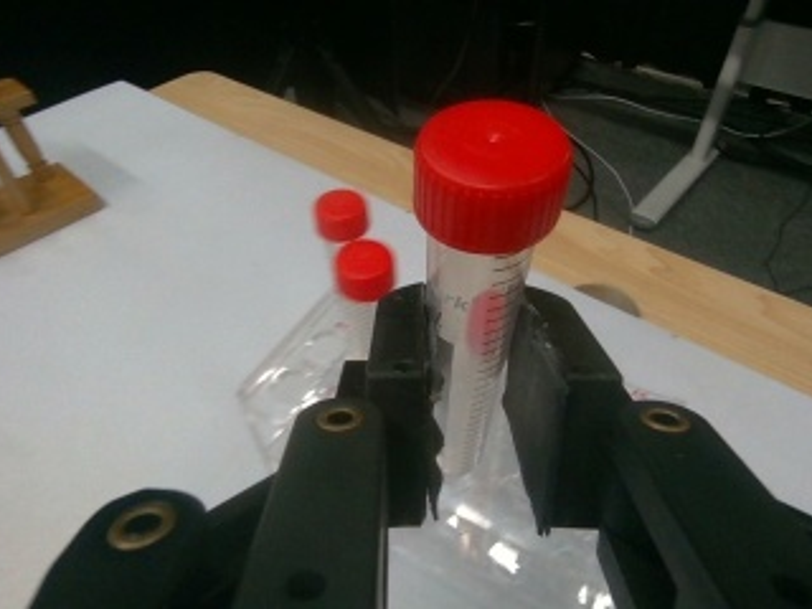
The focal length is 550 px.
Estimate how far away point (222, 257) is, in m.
0.38
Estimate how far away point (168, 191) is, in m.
0.44
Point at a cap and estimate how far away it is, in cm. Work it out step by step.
Position in the image: (493, 145)
Endpoints: (493, 100), (493, 252)
Size in pixels = 252 - 100 = 152 px
Actual size: about 1.8 cm
Distance = focal length * actual size / size in pixels = 550 * 1.8 / 152 = 6.5 cm
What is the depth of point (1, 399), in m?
0.30
